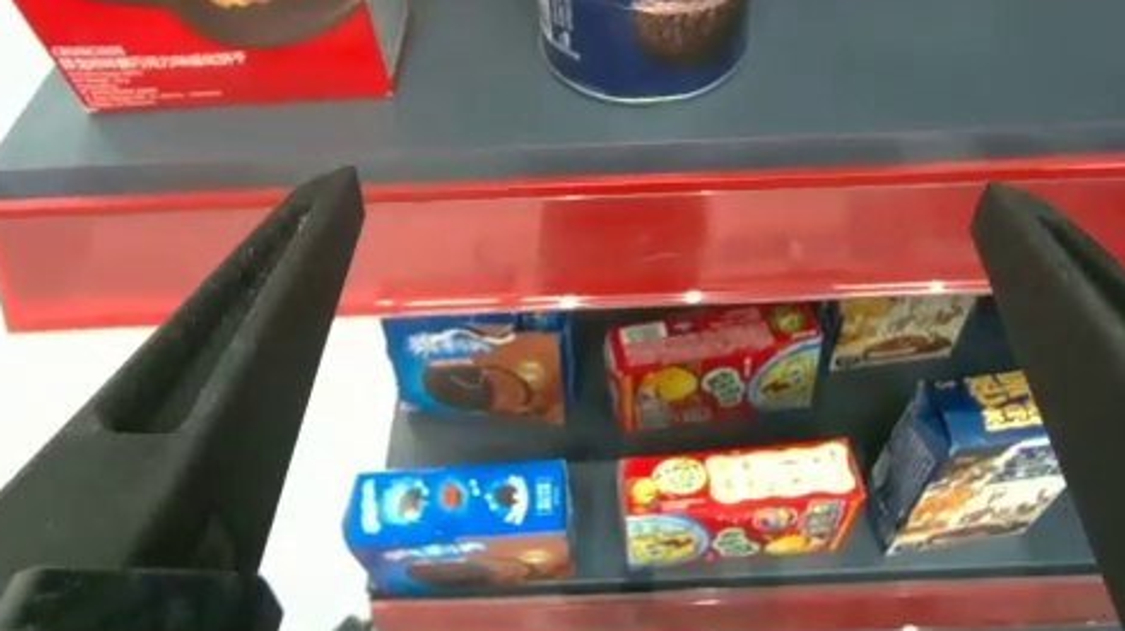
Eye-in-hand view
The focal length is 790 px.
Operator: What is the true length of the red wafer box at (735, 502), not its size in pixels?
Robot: Probably 5.7 in.
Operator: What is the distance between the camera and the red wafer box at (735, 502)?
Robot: The depth is 18.5 in.
